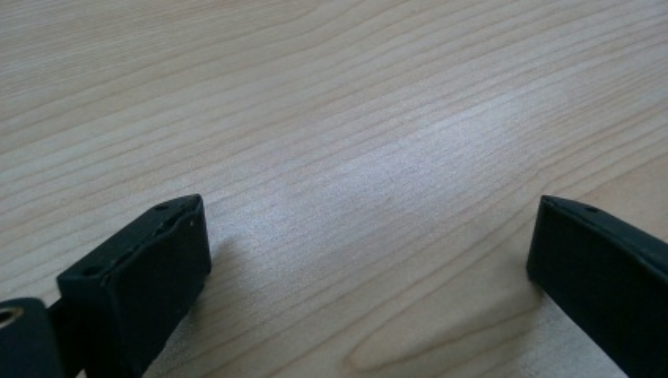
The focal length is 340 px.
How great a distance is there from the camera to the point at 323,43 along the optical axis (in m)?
0.140

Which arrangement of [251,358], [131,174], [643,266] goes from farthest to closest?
[131,174]
[251,358]
[643,266]

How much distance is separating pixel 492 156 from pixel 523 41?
6.1 cm

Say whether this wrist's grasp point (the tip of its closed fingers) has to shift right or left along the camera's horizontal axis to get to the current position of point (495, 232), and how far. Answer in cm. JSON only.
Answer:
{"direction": "right", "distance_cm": 3.9}

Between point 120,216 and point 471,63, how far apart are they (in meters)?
0.138

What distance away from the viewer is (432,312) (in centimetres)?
9.4

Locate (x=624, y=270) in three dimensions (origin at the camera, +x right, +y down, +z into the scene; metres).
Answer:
(0.053, 0.015, 0.062)

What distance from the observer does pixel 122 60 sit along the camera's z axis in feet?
0.446

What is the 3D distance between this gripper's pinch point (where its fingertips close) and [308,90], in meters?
0.051

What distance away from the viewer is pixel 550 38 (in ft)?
0.463

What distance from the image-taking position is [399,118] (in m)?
0.123

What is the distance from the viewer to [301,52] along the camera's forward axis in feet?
0.452

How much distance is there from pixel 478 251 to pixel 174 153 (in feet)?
0.339

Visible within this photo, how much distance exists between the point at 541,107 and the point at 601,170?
0.097 ft

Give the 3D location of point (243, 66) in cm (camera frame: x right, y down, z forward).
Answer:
(-3.6, -4.8, 13.4)

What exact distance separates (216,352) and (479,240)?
8.1cm

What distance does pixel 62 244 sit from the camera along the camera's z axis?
10.2 cm

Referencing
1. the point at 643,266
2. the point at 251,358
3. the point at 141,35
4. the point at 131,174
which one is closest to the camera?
the point at 643,266

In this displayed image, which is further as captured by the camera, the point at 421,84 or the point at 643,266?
the point at 421,84

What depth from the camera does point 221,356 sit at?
0.089 metres

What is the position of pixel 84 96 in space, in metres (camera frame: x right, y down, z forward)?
(-0.094, -0.035, 0.127)

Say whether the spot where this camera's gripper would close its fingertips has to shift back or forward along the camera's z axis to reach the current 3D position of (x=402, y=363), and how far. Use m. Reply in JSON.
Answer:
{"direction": "back", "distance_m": 0.025}

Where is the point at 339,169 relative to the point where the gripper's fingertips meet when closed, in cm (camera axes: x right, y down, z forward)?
(-0.8, -1.4, 0.0)

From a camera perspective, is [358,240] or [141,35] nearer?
[358,240]

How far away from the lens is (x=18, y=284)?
3.83 inches

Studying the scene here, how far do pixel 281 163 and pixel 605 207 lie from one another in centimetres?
10.5

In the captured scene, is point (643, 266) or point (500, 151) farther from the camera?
point (500, 151)
